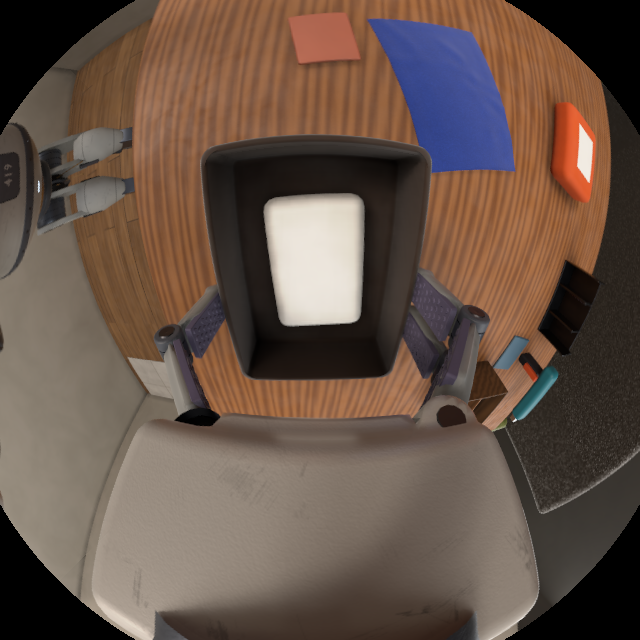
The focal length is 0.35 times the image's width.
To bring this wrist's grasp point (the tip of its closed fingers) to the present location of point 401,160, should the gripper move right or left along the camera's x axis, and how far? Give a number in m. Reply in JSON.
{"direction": "right", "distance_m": 0.049}

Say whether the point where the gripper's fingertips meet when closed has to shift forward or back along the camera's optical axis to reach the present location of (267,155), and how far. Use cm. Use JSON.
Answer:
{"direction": "back", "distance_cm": 2.7}

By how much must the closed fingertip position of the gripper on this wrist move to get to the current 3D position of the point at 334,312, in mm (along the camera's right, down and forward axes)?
(12, 6, 21)

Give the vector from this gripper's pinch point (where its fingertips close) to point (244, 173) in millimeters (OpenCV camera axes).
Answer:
(-45, -80, -18)

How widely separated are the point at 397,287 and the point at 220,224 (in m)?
0.111

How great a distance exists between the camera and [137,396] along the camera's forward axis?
153.4 centimetres

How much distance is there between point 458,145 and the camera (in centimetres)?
16.2

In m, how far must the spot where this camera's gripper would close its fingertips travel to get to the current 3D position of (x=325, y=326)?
0.053

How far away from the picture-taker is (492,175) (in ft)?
0.575

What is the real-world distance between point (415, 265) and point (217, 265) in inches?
4.10

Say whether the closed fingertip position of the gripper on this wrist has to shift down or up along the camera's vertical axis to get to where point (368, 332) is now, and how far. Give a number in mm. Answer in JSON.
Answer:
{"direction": "down", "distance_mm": 22}

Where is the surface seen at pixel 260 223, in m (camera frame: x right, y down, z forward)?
(-0.039, -0.063, 0.132)

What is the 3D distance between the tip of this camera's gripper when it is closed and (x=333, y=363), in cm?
5.8

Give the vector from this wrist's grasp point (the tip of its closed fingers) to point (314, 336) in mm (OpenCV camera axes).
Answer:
(-3, 25, 55)

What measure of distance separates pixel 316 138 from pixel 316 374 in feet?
0.471

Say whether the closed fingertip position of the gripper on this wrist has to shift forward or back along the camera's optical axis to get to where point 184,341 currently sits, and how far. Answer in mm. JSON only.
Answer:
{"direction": "back", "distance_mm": 41}

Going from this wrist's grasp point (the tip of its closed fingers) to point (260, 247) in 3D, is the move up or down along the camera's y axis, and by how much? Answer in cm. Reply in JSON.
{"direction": "up", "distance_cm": 3.8}

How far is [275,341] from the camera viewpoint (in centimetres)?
18.5

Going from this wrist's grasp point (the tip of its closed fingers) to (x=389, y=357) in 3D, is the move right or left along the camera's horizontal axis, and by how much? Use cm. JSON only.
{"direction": "right", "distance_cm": 5.1}

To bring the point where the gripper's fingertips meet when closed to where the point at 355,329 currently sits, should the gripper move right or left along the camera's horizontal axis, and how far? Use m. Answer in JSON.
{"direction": "right", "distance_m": 0.031}
